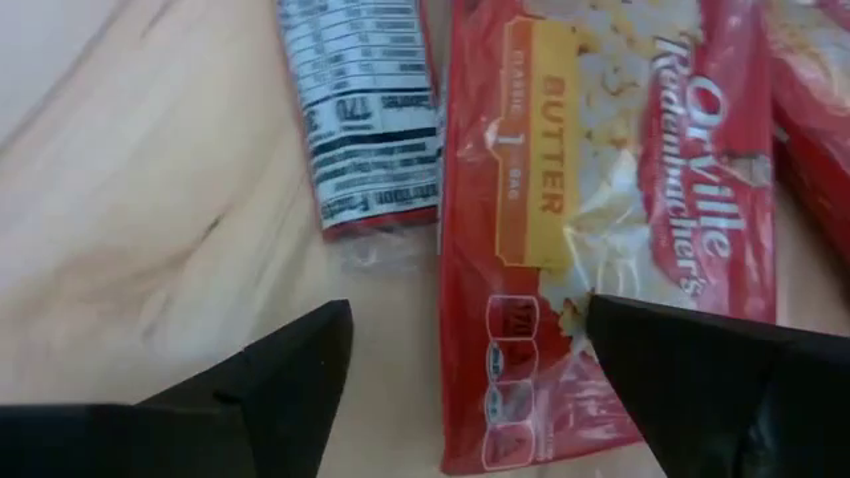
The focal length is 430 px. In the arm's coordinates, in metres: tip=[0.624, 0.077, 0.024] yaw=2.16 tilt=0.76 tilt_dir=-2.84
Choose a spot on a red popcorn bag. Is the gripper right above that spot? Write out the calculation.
Red popcorn bag: pixel (806, 24)
Where the gripper would land: (468, 318)
Error right in the image: about 0.138 m
Error up in the image: about 0.118 m
Image right, in the arm's axes = (cos(yaw), sin(yaw)) = (cos(2.16), sin(2.16)) = (-0.556, 0.831)
Image up, in the arm's axes = (-sin(yaw), cos(yaw)) = (-0.831, -0.556)
Move = error right * image right + error up * image up = 0.138 * (-0.556, 0.831) + 0.118 * (-0.831, -0.556) = (-0.175, 0.049) m
Target = tip + move = (0.624, 0.077) + (-0.175, 0.049) = (0.449, 0.126) m
Length of the move = sqrt((-0.175)^2 + 0.049^2) = 0.182 m
Lined up (within 0.02 m)? 0.182 >= 0.02, so no
